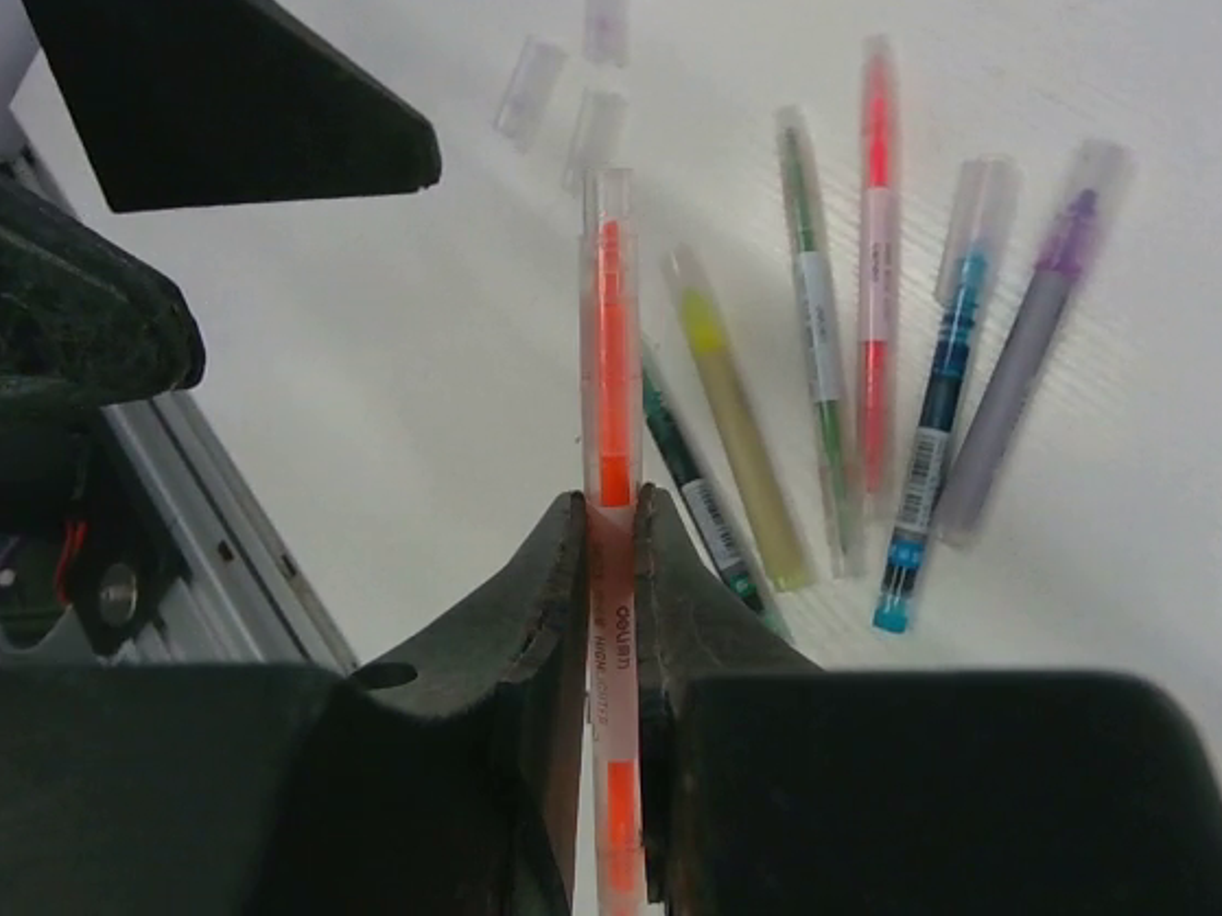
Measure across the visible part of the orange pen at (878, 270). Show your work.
True size ≈ 15.2 cm
Opposite edges: (874, 515), (882, 40)
Apparent size = √((882 − 874)² + (515 − 40)²) = 475 px
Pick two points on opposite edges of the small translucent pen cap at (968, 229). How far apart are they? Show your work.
True size ≈ 1.7 cm
Opposite edges: (948, 225), (1006, 238)
Apparent size = √((1006 − 948)² + (238 − 225)²) = 59 px
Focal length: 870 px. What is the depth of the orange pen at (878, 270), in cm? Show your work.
Depth = focal length × true size ÷ apparent size = 870 × 15.2 ÷ 475 = 27.8 cm
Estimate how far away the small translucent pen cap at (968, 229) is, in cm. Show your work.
Depth = focal length × true size ÷ apparent size = 870 × 1.7 ÷ 59 = 25.1 cm
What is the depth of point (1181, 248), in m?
0.228
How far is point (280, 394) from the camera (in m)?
0.395
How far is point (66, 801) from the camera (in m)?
0.032
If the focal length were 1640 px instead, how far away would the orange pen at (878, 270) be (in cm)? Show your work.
Depth = focal length × true size ÷ apparent size = 1640 × 15.2 ÷ 475 = 52.5 cm
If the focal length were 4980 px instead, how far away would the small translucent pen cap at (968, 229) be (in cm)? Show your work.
Depth = focal length × true size ÷ apparent size = 4980 × 1.7 ÷ 59 = 143.5 cm
